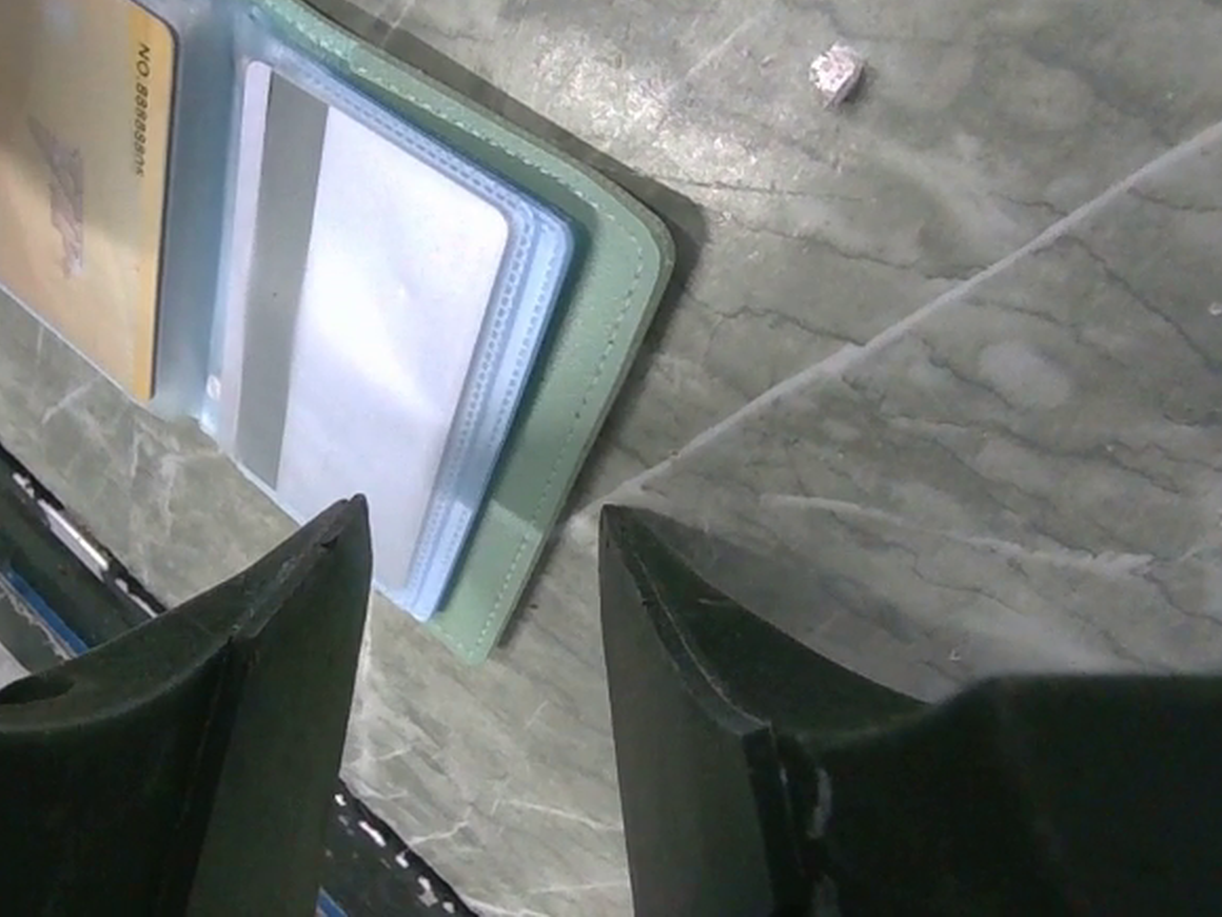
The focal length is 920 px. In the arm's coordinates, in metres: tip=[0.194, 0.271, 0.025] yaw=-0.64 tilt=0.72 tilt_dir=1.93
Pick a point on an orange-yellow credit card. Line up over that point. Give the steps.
Orange-yellow credit card: pixel (74, 51)
Where the gripper would land: (520, 491)
Gap right in the image: about -0.085 m
Gap up in the image: about 0.066 m
Image right, in the arm's axes = (cos(yaw), sin(yaw)) = (cos(-0.64), sin(-0.64)) = (0.802, -0.597)
Image up, in the arm's axes = (-sin(yaw), cos(yaw)) = (0.597, 0.802)
Move = gap right * image right + gap up * image up = -0.085 * (0.802, -0.597) + 0.066 * (0.597, 0.802) = (-0.029, 0.104) m
New position = tip + move = (0.194, 0.271) + (-0.029, 0.104) = (0.165, 0.375) m
Length of the move = sqrt((-0.029)^2 + 0.104^2) = 0.108 m
Lined up to begin with (within 0.02 m)? 0.108 >= 0.02, so no
